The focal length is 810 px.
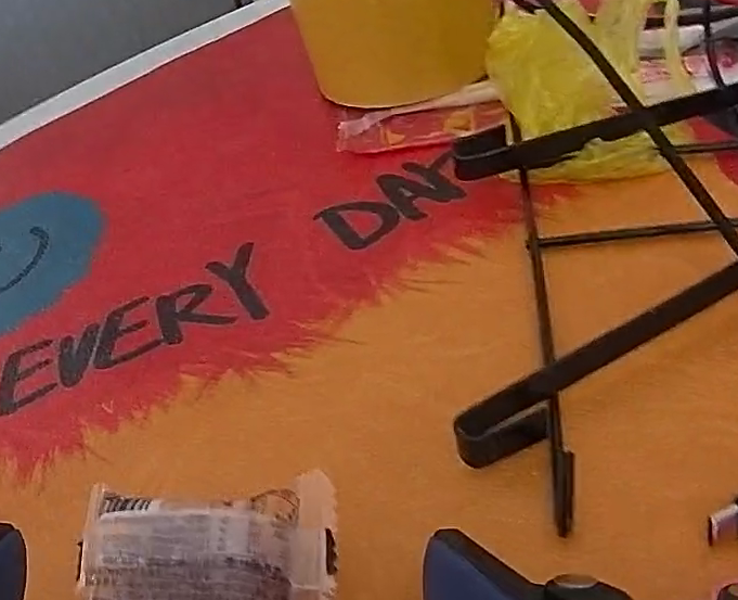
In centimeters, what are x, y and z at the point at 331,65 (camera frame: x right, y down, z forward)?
(-1.2, -8.8, 29.5)

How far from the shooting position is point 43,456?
8.14 inches

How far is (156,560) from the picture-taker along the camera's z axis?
0.148 metres

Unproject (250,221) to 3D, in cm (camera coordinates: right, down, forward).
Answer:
(-3.8, -2.6, 26.4)

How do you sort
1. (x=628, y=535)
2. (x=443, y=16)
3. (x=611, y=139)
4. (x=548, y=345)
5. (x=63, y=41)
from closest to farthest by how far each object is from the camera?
1. (x=628, y=535)
2. (x=548, y=345)
3. (x=611, y=139)
4. (x=443, y=16)
5. (x=63, y=41)

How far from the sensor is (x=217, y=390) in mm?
212

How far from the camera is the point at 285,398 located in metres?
0.205

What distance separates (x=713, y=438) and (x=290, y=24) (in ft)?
0.952

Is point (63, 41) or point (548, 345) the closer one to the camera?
point (548, 345)

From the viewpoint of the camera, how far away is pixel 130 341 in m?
0.233

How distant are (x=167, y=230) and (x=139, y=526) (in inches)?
5.49

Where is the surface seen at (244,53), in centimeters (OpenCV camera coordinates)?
(-5.5, -11.5, 36.3)

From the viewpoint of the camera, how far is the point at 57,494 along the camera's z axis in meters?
0.196

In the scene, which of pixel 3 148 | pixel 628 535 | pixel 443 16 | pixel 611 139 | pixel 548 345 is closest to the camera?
pixel 628 535

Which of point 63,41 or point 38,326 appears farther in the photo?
point 63,41

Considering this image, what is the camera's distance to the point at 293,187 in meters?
0.274

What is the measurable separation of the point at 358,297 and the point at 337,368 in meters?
0.026

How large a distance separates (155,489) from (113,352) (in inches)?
2.23

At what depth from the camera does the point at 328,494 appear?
163 mm

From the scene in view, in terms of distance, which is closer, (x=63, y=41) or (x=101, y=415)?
(x=101, y=415)

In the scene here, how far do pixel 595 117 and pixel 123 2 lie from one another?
5.430 feet

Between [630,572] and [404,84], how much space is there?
19.1 cm

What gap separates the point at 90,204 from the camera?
0.980 ft
